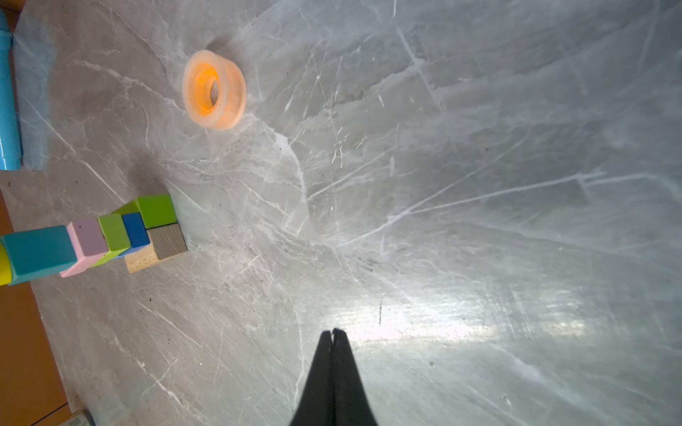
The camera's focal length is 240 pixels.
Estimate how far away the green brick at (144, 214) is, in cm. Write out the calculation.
Actual size ≈ 3.0 cm
Edges: (140, 196), (147, 228)
Apparent size = sqrt((147 - 140)^2 + (228 - 196)^2) = 33 px
Distance from the camera = focal length * actual size / apparent size = 240 * 3.0 / 33 = 21.8 cm
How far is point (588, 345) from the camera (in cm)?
11.8
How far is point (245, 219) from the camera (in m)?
0.206
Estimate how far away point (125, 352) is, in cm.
35.1
